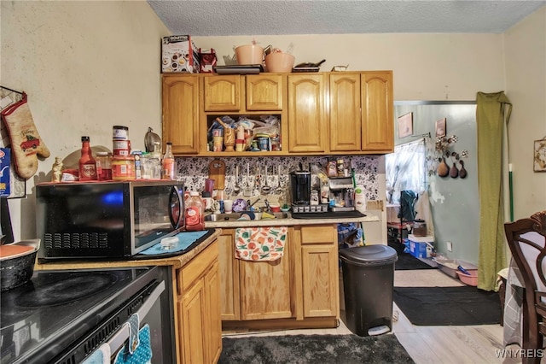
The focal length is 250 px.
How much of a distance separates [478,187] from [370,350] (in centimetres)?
224

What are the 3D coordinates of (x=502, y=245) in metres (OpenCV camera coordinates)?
(2.41, 0.67, 2.60)

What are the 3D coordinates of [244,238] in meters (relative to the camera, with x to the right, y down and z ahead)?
(-0.24, 0.48, 2.09)

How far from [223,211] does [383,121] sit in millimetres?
1793

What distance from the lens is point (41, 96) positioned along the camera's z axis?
1185 mm

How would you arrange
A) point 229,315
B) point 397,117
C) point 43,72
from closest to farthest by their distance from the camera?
point 43,72
point 229,315
point 397,117

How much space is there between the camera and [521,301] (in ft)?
4.53

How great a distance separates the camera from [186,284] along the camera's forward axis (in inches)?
47.1

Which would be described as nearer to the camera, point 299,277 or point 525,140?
point 299,277

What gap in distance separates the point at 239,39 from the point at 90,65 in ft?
5.33

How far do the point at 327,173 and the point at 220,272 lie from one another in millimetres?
1415

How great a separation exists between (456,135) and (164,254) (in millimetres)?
3680

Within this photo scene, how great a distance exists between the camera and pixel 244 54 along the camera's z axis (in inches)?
92.7

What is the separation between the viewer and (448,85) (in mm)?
2703

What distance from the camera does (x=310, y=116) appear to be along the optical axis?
237cm

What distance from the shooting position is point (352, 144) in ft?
7.78

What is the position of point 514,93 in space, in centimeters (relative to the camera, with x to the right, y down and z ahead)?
(253, -93, 260)

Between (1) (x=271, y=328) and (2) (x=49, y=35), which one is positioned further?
(1) (x=271, y=328)

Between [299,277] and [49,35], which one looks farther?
[299,277]

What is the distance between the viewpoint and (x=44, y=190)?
1.08 m

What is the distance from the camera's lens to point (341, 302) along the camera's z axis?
7.62 feet

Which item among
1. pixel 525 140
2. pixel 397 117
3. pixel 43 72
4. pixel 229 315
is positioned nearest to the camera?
pixel 43 72

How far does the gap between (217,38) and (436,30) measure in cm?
234
